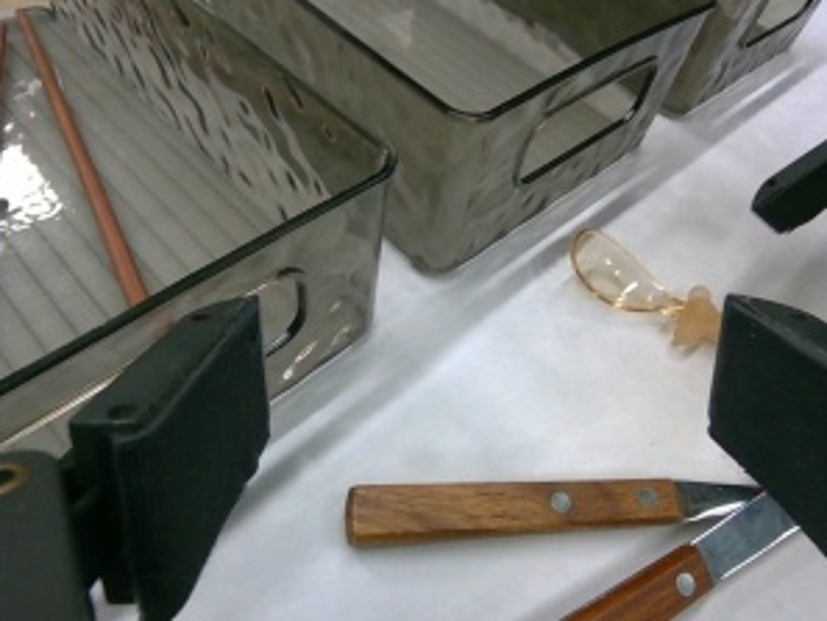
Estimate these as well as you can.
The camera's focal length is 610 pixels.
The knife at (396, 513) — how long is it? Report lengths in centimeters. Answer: 12.2 cm
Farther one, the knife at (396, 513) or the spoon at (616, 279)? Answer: The spoon
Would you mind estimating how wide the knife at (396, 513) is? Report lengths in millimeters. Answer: 13 mm
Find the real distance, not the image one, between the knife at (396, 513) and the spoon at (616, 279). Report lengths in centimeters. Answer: 13.3 cm
